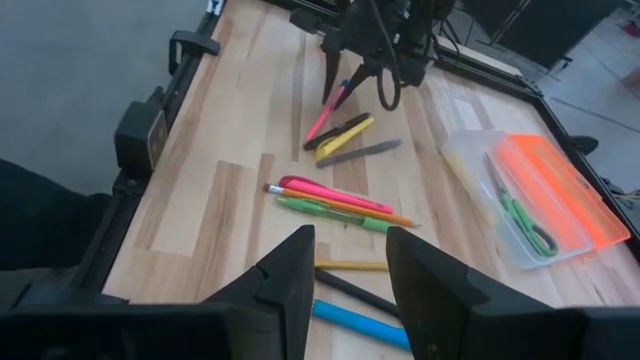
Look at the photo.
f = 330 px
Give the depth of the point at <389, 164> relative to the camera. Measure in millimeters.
441
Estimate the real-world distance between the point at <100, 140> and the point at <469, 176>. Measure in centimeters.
135.2
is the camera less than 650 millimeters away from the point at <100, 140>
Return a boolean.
False
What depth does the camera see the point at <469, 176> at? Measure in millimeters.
454
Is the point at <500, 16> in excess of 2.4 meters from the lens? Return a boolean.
True
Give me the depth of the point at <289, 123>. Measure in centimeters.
41.7
